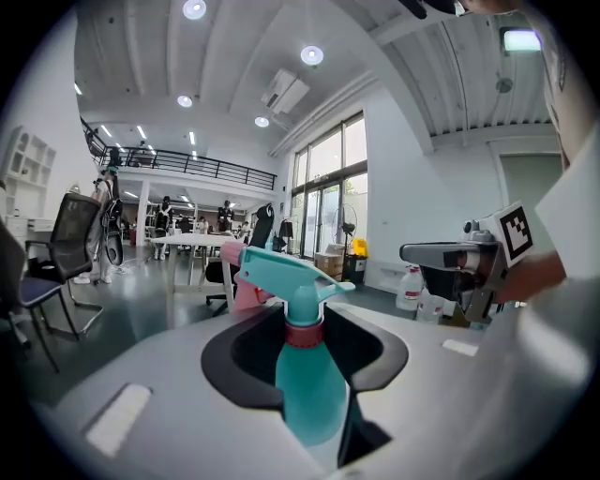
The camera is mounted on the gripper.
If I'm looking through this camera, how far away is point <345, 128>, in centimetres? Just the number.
350.2
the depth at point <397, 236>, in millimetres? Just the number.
2186
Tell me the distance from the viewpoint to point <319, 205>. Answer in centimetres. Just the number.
428.9
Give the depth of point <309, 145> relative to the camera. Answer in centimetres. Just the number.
483.0
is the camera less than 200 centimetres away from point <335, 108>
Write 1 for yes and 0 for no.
0
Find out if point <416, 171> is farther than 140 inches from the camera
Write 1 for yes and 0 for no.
0
